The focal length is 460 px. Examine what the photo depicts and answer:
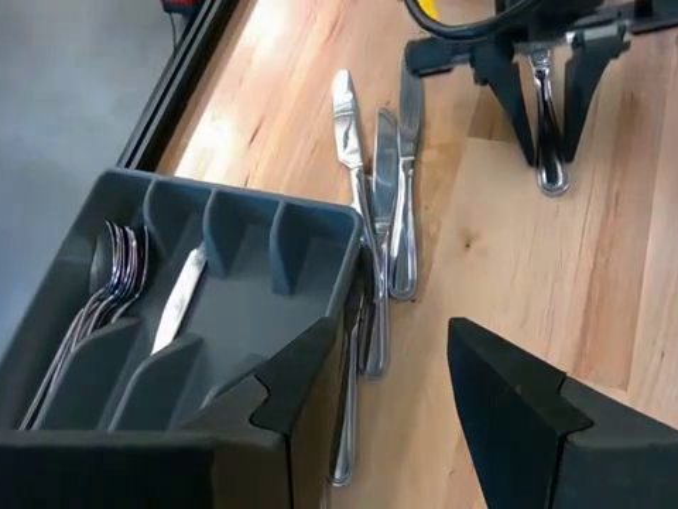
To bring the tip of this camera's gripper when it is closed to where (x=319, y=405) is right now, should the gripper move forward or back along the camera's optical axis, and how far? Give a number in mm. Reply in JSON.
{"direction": "back", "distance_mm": 32}

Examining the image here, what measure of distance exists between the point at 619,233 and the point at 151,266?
0.35m

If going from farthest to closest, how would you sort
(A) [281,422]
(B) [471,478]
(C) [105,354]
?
(C) [105,354]
(B) [471,478]
(A) [281,422]

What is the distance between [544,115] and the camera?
0.32m

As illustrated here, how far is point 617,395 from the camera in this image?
0.852 feet

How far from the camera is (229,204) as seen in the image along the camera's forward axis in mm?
349

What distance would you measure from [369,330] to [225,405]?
0.26m

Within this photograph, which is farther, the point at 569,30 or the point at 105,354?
the point at 105,354

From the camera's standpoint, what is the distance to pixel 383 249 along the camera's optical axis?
336mm

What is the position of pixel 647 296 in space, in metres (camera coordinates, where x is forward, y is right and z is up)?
(0.275, 0.192, -0.026)

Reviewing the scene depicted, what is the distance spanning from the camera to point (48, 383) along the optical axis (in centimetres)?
35.7

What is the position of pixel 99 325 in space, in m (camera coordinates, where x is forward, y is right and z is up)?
(0.367, -0.189, -0.057)

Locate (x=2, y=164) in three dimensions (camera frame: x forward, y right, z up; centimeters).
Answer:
(174.6, -126.1, 33.6)

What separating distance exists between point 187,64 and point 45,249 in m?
1.35

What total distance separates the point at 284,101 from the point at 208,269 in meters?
0.17

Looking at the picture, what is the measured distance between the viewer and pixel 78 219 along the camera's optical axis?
0.38 meters

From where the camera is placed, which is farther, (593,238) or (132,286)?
(132,286)

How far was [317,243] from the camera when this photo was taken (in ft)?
1.14

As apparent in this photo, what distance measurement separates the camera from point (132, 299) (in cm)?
37.3

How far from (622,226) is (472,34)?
0.524ft

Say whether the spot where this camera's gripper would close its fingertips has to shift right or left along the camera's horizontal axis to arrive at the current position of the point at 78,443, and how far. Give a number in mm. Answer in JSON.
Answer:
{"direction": "left", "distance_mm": 34}

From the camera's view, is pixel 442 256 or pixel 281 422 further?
pixel 442 256

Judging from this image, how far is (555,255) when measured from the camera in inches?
11.83

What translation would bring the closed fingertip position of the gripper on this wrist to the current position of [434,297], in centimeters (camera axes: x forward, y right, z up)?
(20.5, 5.2, -1.0)

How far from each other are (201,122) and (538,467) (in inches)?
17.27

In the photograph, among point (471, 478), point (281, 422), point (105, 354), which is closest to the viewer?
point (281, 422)

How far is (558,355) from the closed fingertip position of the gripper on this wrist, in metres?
0.21
